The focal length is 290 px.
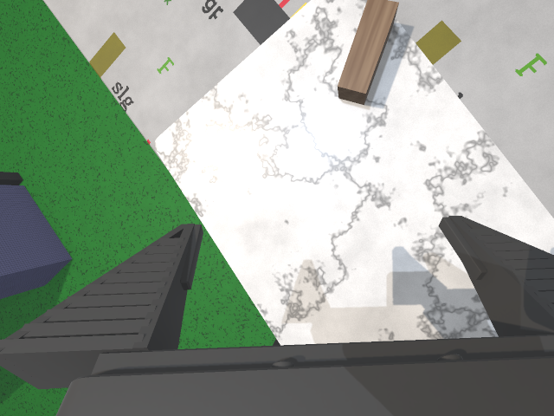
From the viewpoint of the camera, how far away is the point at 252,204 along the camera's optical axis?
0.930 ft

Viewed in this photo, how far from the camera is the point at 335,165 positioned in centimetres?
26.2

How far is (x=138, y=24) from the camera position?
1.000 ft

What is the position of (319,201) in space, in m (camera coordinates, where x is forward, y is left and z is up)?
(0.267, -0.040, 0.006)

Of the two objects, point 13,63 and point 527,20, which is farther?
point 13,63

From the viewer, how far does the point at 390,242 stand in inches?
9.98

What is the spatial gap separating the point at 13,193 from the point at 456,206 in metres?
1.838

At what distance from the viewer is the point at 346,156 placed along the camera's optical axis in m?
0.259

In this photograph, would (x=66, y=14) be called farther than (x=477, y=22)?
Yes

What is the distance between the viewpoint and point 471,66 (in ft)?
0.760

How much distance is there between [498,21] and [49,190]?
5.846 feet

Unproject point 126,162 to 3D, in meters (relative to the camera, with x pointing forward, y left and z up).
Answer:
(1.312, 0.687, 0.208)

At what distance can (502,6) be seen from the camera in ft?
0.736

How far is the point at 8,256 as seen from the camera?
1.191 meters

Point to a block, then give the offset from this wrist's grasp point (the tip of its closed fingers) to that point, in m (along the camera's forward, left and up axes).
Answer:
[367,50], offset (0.118, -0.054, 0.128)

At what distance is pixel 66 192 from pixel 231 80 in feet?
4.921

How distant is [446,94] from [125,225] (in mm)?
1395

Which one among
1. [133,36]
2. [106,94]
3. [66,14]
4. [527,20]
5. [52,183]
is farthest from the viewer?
[52,183]
